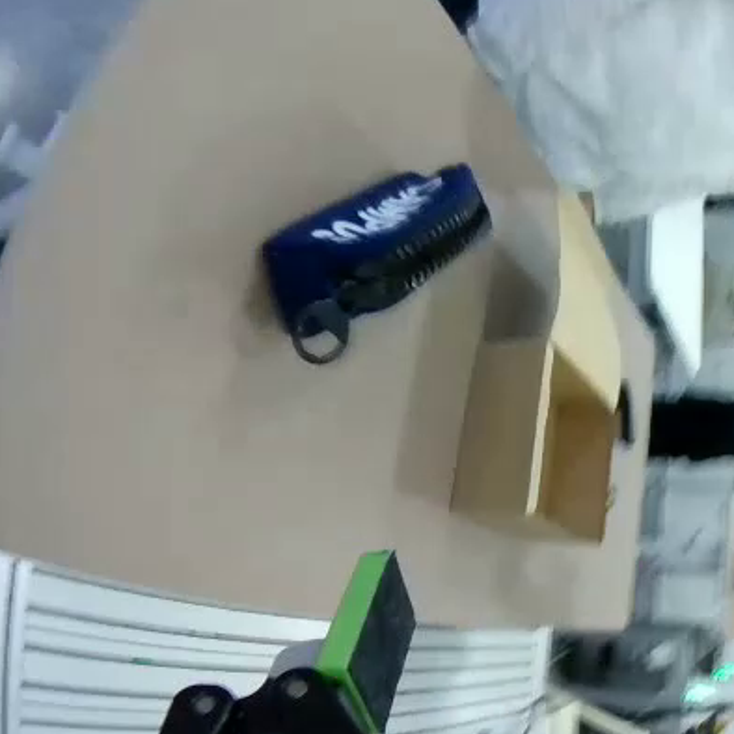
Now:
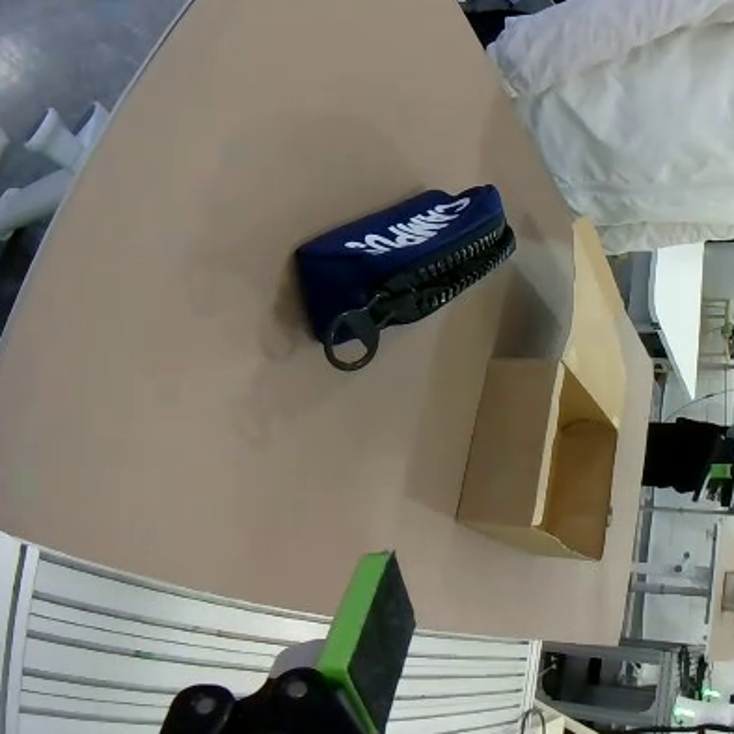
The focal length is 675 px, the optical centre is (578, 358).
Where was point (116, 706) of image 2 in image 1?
[116, 714]
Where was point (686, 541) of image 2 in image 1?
[696, 518]
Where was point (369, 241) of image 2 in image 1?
[337, 228]
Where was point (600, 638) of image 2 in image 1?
[607, 622]
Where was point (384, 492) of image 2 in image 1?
[372, 485]
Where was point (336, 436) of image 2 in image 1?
[318, 431]
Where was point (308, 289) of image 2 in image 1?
[278, 282]
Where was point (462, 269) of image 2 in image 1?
[433, 251]
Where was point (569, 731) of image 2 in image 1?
[581, 717]
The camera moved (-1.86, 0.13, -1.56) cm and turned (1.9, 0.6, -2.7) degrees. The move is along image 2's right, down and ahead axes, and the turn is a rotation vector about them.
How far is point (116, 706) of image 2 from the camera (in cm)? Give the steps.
Match in image 1: (116, 714)
Lens distortion: too large to triangulate
Depth by eye ≈ 39.9 cm
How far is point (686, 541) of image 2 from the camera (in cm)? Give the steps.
Match in image 1: (696, 518)
Lens distortion: small
With the camera's turn undone = (696, 518) rotated by (-1.9, -0.6, 2.7) degrees = (681, 547)
Shift in y = 547 − 541 = 6 px, too small to triangulate
Depth by eye ≈ 411.2 cm
